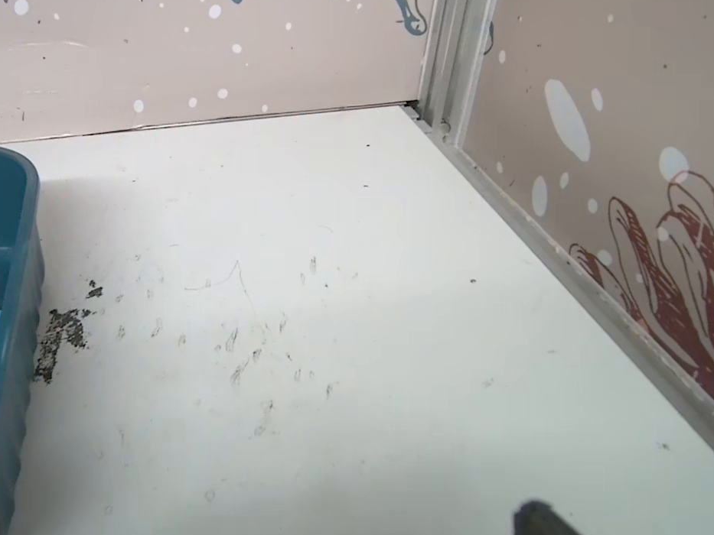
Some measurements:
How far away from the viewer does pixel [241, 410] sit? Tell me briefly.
By my estimate, pixel [241, 410] is 0.234 m from the camera.
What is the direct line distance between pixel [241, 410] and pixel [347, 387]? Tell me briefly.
The distance separating pixel [241, 410] and pixel [347, 387] is roughly 0.051 m.
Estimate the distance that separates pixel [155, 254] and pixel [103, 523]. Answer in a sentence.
Pixel [103, 523] lies at a distance from pixel [155, 254] of about 0.152 m.
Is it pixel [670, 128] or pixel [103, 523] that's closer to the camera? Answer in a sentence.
Of pixel [670, 128] and pixel [103, 523], the lower depth value goes to pixel [103, 523].
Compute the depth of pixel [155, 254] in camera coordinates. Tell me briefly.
The distance between the lens and pixel [155, 254] is 0.300 m.
